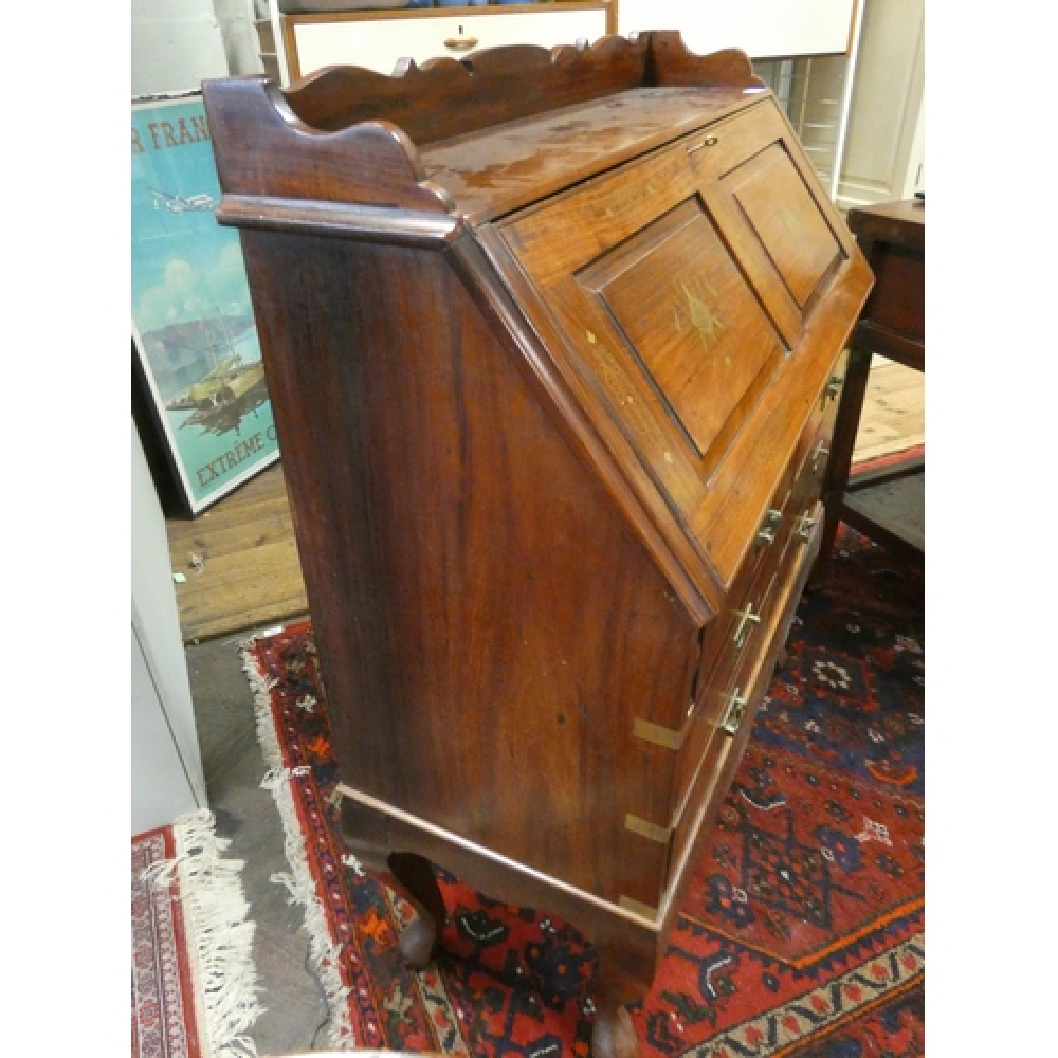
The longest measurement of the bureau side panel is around 29.2 inches.
